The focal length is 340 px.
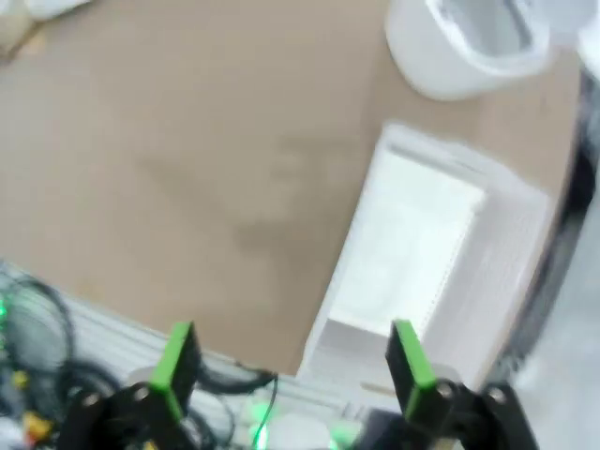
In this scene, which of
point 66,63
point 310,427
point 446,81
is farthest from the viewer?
point 310,427

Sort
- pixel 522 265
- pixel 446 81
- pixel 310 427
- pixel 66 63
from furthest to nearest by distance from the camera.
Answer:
pixel 310 427
pixel 66 63
pixel 522 265
pixel 446 81

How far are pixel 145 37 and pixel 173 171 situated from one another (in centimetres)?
18.3

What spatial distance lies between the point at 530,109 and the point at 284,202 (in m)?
0.356

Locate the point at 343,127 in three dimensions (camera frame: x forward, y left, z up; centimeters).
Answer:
(37.5, -5.0, 11.8)

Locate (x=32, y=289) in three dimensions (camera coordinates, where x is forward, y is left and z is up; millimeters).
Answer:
(559, 570, -123)

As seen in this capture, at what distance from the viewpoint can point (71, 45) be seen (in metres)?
0.350

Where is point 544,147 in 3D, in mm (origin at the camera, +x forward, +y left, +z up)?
(375, -337, 116)

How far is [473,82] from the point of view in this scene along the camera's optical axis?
0.894 feet

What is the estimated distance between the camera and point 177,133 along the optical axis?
37.6 cm

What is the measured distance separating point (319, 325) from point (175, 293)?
0.190 meters

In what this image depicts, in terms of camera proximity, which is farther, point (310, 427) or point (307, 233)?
point (310, 427)

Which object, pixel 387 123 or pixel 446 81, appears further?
pixel 387 123

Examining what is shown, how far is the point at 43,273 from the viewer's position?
1.340 ft

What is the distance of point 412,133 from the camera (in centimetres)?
30.6

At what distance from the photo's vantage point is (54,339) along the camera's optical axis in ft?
1.918

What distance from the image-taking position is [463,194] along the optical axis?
387 millimetres

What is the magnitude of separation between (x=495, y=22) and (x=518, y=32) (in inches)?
1.56

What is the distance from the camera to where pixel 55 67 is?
355 millimetres

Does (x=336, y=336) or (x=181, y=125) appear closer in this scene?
(x=181, y=125)

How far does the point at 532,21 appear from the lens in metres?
0.226

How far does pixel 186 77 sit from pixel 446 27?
29.1 cm

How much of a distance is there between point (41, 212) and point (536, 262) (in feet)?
2.350
